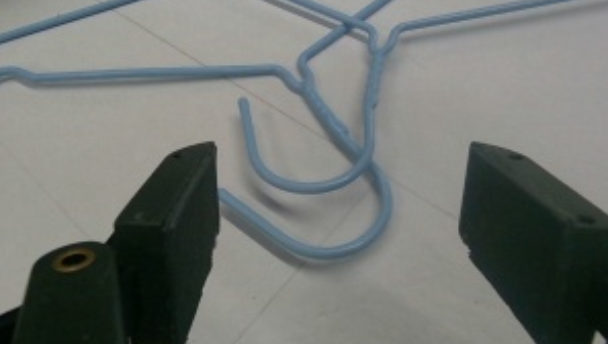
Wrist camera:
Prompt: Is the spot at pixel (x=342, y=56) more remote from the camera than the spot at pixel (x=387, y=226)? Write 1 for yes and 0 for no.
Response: 1

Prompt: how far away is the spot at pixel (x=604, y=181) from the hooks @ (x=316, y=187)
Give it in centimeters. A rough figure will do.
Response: 11 centimeters

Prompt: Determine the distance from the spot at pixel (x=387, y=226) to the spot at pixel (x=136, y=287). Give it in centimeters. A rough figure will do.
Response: 11 centimeters

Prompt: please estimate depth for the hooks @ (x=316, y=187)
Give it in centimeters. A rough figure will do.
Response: 17 centimeters

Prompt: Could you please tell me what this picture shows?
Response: It shows two light blue hangers lying on a pale surface, with dark gripper jaws in the foreground.

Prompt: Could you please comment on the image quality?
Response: Slightly soft and a bit grainy.

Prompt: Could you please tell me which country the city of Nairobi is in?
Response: Nairobi is in Kenya.

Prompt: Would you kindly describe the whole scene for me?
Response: Two light blue hangers lie on a pale surface marked with thin lines, with their curved hooks overlapping near the middle. A pair of dark gripper jaws reaches in from the left and right of the foreground. The rest of the hangers extends out of view toward the top and left.

